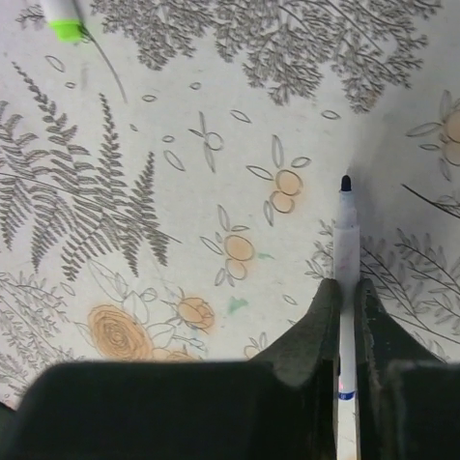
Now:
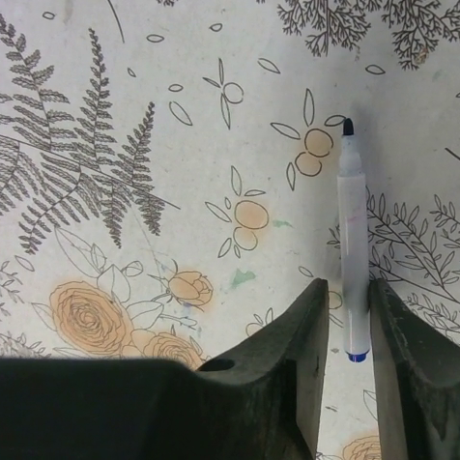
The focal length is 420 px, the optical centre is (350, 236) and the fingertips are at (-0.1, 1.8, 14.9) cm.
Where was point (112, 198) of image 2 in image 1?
[128, 234]
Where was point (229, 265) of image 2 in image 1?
[225, 292]
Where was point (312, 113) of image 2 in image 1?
[280, 156]
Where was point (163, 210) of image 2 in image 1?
[168, 244]
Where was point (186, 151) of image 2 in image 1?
[181, 192]
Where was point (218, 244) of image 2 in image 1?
[214, 274]
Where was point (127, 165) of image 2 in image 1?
[136, 206]
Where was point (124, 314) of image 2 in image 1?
[145, 334]
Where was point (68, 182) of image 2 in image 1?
[94, 220]
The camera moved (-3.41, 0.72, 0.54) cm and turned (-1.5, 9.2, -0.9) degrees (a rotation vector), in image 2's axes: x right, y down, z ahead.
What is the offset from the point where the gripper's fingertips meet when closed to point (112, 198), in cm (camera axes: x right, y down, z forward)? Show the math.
In image 1: (128, 234)
Lens distortion: small
Corrected for the turn = (128, 234) rotated by (1.5, -9.2, 0.9) degrees = (33, 218)
Shift in x = 33 − 112 = -79 px
Pixels from centre = 33 − 350 = -317 px
Depth = (focal length × move right − pixels from centre × move ahead) ÷ shift = (420 × (-3.41) − (-317) × 0.54) ÷ (-79) = (-1432.2 − (-171.18)) ÷ (-79) = -1261.02 ÷ (-79) = 16.0 cm
Right of the camera = (x − centre x) × depth ÷ focal length = (112 − 350) × 16.0 ÷ 420 = -9.1 cm
Down from the camera = (y − centre y) × depth ÷ focal length = (198 − 236) × 16.0 ÷ 420 = -1.4 cm
From the fingertips = (right, down, depth) − fingertips = (-9.1, -1.4, 16.0) − (-0.1, 1.8, 14.9) = (-9.0, -3.2, 1.1) cm
Is that point where the fingertips would close? no
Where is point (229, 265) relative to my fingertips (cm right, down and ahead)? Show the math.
In image 1: (225, 292)
Lens distortion: small
Corrected for the turn = (225, 292) rotated by (1.5, -9.2, 0.9) degrees = (147, 281)
Shift in x = 147 − 229 = -82 px
Pixels from centre = 147 − 350 = -203 px
Depth = (focal length × move right − pixels from centre × move ahead) ÷ shift = (420 × (-3.41) − (-203) × 0.54) ÷ (-82) = (-1432.2 − (-109.62)) ÷ (-82) = -1322.58 ÷ (-82) = 16.1 cm
Right of the camera = (x − centre x) × depth ÷ focal length = (229 − 350) × 16.1 ÷ 420 = -4.6 cm
Down from the camera = (y − centre y) × depth ÷ focal length = (265 − 236) × 16.1 ÷ 420 = 1.1 cm
From the fingertips = (right, down, depth) − fingertips = (-4.6, 1.1, 16.1) − (-0.1, 1.8, 14.9) = (-4.5, -0.7, 1.2) cm
Is that point where the fingertips would close? maybe
